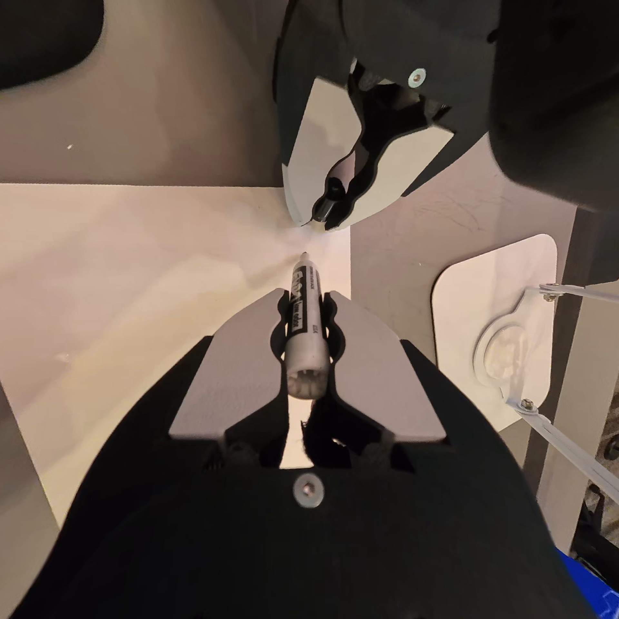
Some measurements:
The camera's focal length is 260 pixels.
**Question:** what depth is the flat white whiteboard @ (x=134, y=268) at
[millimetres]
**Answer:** 162 mm

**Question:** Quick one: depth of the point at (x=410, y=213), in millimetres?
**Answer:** 218 mm

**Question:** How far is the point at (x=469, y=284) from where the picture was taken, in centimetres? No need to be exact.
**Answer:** 25 cm

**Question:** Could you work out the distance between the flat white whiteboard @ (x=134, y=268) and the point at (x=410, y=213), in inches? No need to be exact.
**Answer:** 8 in

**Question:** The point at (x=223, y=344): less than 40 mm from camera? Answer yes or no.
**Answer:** no

